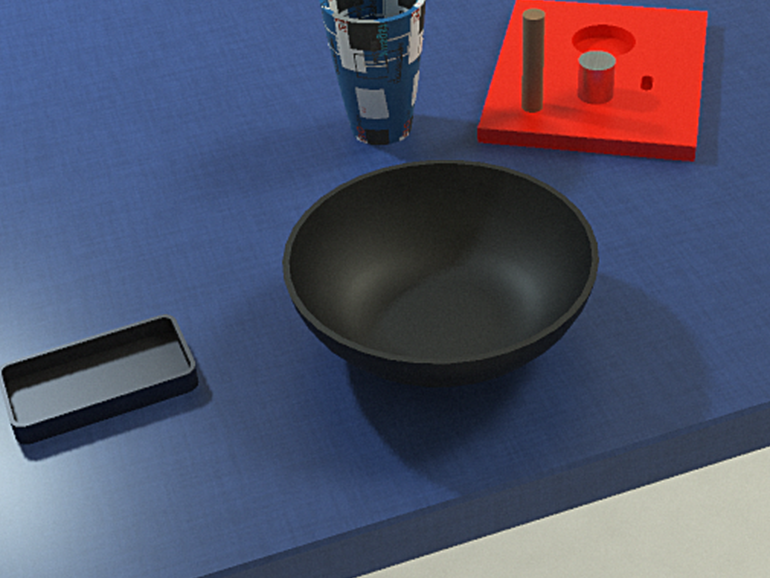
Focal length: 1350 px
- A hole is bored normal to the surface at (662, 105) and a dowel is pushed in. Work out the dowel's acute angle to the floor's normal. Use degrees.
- 0°
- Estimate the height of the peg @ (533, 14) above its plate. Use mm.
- 58 mm
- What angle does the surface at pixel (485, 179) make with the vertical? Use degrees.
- 14°
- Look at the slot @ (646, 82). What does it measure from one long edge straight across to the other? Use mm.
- 7 mm
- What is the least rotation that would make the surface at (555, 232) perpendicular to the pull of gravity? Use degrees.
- 63°
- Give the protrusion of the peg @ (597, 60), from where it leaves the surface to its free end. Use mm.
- 22 mm
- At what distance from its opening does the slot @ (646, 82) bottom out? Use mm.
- 6 mm
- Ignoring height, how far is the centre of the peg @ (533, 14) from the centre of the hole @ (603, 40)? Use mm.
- 82 mm
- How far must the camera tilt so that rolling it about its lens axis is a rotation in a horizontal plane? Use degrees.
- 49°
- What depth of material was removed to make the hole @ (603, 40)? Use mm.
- 9 mm
